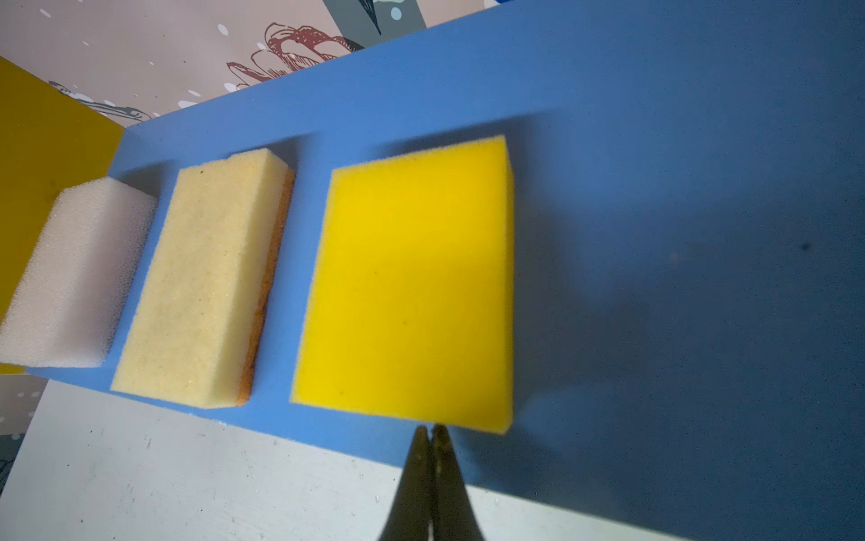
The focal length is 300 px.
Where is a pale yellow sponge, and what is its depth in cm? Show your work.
Pixel: (407, 342)
Edge pixels: (400, 417), (438, 148)
Size in the image = sqrt((438 - 400)^2 + (417 - 148)^2) = 272 px
Physical size ≈ 8.2 cm
Depth = focal length * physical size / size in the image = 300 * 8.2 / 272 = 9.0 cm
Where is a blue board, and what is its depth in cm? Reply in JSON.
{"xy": [680, 121], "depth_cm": 10.7}
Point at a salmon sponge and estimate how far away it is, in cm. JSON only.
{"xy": [103, 233], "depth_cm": 19.0}
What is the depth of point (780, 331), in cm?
8.3
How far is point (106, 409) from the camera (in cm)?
40.0
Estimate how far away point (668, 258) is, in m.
0.10
